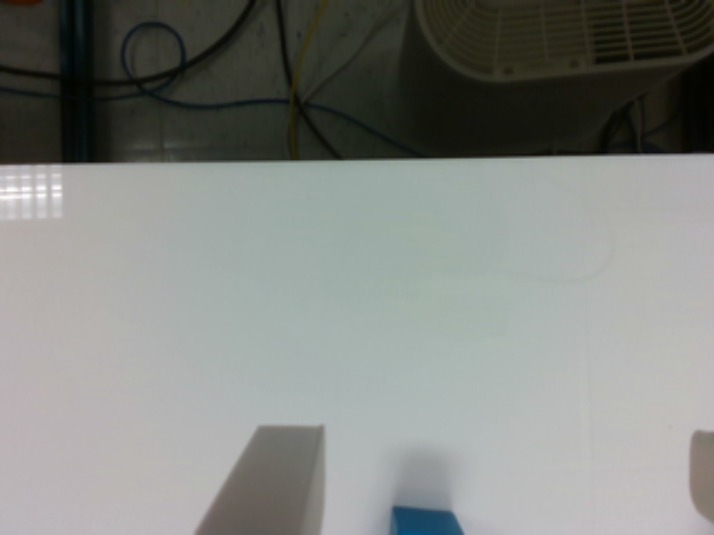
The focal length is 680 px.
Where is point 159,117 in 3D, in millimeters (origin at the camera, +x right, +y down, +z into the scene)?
(-372, -278, 1285)

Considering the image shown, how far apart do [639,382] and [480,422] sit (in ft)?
0.250

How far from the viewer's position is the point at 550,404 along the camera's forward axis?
1.057 feet

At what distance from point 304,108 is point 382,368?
1.024 metres

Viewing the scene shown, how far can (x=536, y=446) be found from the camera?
32.2 cm

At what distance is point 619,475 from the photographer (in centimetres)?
32.3

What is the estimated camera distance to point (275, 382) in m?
0.322

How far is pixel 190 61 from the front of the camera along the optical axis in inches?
50.20

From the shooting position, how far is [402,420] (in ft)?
1.057

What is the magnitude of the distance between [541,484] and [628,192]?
143 millimetres

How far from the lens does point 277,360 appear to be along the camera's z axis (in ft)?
1.055

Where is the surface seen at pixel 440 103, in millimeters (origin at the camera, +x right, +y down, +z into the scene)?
(114, -225, 950)

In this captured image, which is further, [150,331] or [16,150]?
[16,150]

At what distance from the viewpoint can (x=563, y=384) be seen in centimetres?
32.2

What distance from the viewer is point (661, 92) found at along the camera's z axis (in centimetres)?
135.2

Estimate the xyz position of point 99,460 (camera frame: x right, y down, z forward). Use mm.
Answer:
(-121, 91, 322)

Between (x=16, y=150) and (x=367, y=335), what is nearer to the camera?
(x=367, y=335)

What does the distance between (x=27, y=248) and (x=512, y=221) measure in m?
0.226

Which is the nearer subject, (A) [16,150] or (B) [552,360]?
(B) [552,360]

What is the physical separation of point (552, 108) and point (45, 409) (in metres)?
0.803

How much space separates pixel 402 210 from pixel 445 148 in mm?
877
